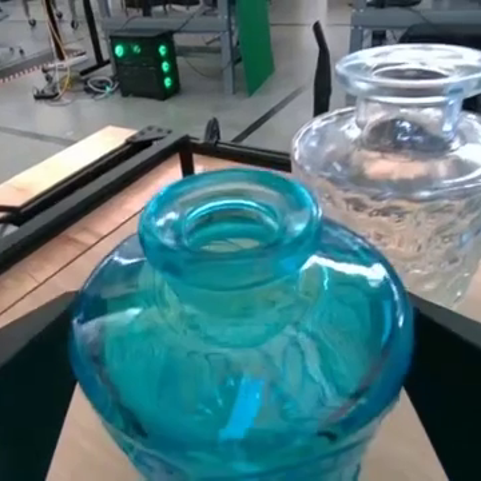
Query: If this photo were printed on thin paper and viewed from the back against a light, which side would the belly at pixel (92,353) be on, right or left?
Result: Right
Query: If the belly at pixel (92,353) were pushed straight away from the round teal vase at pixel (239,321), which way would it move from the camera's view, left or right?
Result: Left
